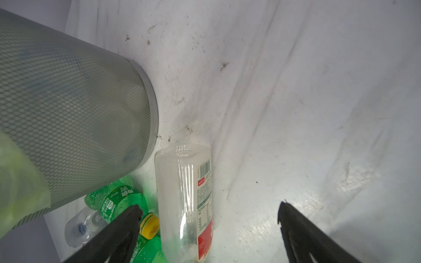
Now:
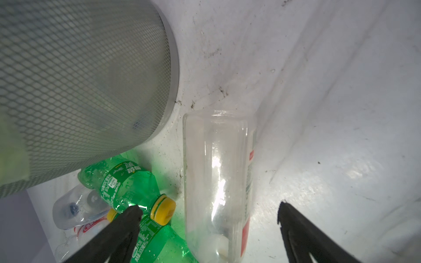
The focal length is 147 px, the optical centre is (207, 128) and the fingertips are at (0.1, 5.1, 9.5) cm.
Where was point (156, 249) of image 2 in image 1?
[148, 255]
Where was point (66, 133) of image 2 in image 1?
[73, 171]
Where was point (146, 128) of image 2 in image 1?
[134, 160]
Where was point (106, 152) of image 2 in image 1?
[106, 180]
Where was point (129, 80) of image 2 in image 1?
[117, 129]
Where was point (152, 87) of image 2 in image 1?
[136, 131]
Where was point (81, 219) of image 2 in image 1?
[87, 236]
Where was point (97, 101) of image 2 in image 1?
[93, 148]
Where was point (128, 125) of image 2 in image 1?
[120, 159]
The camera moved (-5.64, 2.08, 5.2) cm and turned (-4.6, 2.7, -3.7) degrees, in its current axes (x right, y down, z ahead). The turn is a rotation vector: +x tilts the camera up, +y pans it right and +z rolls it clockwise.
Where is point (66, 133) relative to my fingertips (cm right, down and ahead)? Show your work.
In image 1: (73, 171)
Lens distortion: small, but non-square pixels can throw off triangulation
Estimated depth ≈ 10.3 cm
Right of the camera = (x - centre x) × depth / focal length = (66 - 207) × 10.3 / 147 = -9.9 cm
Down from the camera = (y - centre y) × depth / focal length = (133 - 128) × 10.3 / 147 = 0.4 cm
Offset = (right, down, depth) - fingertips = (-9.9, 0.4, 10.3) - (0.1, 5.1, 9.5) = (-10.0, -4.7, 0.8) cm
If I closed now, would that point be between the fingertips? no
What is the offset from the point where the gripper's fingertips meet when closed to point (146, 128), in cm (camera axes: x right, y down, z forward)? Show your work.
In image 1: (134, 160)
Lens distortion: small
Without the rotation = (134, 160) rotated by (4.6, -2.7, 3.7) degrees = (125, 143)
Disparity in x = 125 - 146 = -21 px
Pixels from centre = 125 - 207 = -82 px
Depth = (focal length × move right - pixels from centre × move ahead) / disparity = (147 × (-5.64) - (-82) × 5.2) / (-21) = (-829.08 - (-426.4)) / (-21) = -402.68 / (-21) = 19.2 cm
Right of the camera = (x - centre x) × depth / focal length = (146 - 207) × 19.2 / 147 = -8.0 cm
Down from the camera = (y - centre y) × depth / focal length = (128 - 128) × 19.2 / 147 = 0.0 cm
Offset = (right, down, depth) - fingertips = (-8.0, 0.0, 19.2) - (0.1, 5.1, 9.5) = (-8.1, -5.1, 9.7) cm
If I closed now, would that point be between the fingertips? no
